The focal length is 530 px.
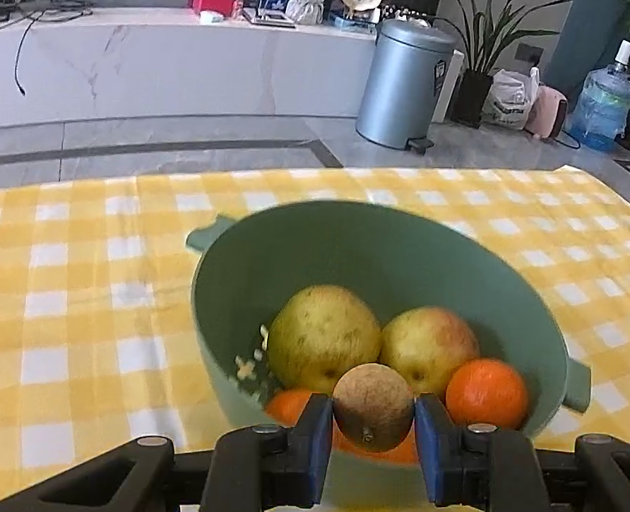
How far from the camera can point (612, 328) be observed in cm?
41.8

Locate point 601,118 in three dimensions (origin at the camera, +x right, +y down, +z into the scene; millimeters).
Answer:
(1388, -701, 2255)

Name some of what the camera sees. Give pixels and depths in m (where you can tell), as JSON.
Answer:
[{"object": "white media counter", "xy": [95, 79], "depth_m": 1.449}, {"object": "grey bin", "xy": [413, 86], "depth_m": 1.614}, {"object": "green bowl", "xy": [307, 248], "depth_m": 0.333}, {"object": "water jug", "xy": [604, 107]}, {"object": "small brown round fruit", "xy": [372, 407], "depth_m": 0.143}]

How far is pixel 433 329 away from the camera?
0.286 meters

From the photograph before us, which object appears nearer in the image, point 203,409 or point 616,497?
point 616,497

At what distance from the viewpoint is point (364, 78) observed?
1.794 metres

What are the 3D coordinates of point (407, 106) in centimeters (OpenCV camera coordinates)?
(29.5, -48.9, 165.3)

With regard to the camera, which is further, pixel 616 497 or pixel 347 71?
pixel 347 71

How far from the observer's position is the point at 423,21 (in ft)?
5.967

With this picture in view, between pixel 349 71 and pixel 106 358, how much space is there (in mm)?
1629

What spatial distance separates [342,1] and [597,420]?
1.804m

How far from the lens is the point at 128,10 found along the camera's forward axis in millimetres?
1545

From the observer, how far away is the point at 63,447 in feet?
0.803

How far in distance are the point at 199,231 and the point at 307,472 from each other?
0.200m

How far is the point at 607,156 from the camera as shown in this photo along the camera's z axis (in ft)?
7.583

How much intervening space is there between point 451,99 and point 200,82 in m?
1.040

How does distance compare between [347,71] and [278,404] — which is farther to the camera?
[347,71]

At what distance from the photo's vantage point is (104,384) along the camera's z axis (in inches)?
11.21
